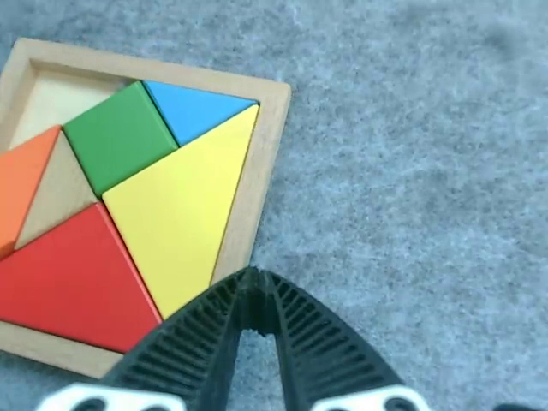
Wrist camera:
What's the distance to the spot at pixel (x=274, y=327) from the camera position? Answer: I'd estimate 0.107m.
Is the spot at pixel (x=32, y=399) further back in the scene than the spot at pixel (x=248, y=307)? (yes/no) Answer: Yes.
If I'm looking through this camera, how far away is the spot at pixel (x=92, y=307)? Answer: Somewhere near 0.134m.
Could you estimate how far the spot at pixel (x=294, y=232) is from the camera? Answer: That's 0.143m.
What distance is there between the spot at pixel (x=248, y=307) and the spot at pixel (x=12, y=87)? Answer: I get 0.135m.
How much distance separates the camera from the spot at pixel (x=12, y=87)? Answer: I'd estimate 0.157m.
